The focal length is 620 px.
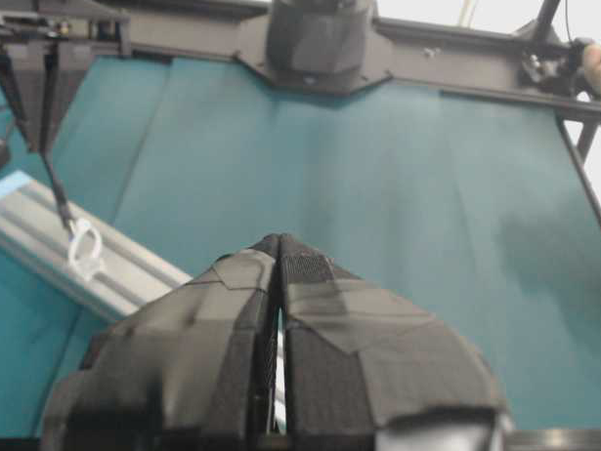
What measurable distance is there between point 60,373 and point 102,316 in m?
0.054

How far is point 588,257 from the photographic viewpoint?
24.39 inches

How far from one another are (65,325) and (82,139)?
249 millimetres

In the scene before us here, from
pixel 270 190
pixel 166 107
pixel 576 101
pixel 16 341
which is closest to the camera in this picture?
pixel 16 341

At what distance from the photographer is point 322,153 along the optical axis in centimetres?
68.0

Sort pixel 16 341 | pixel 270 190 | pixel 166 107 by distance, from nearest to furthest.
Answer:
pixel 16 341
pixel 270 190
pixel 166 107

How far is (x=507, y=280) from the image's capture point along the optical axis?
1.919 ft

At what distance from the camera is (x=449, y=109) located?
79.0 centimetres

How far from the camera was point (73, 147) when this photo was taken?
2.105 ft

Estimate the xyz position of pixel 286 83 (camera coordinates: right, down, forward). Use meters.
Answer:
(-0.017, -0.174, 0.759)

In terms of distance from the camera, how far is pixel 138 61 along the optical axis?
0.789 m

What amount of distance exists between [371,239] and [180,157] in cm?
21.7

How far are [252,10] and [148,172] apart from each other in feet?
1.354

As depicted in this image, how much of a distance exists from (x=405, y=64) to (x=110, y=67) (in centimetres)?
39.2

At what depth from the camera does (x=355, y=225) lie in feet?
1.980

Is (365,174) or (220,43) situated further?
(220,43)

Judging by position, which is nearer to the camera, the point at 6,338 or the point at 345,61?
the point at 6,338

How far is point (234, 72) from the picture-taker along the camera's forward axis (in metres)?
0.790

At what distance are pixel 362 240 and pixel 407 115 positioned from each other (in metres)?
0.237

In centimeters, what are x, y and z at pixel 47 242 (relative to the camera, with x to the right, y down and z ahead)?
(-20.7, 1.4, 50.6)

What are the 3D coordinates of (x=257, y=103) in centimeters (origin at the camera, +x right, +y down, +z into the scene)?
(-5.1, -14.5, 73.9)

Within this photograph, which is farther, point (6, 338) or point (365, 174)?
point (365, 174)

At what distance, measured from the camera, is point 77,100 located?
0.708 meters
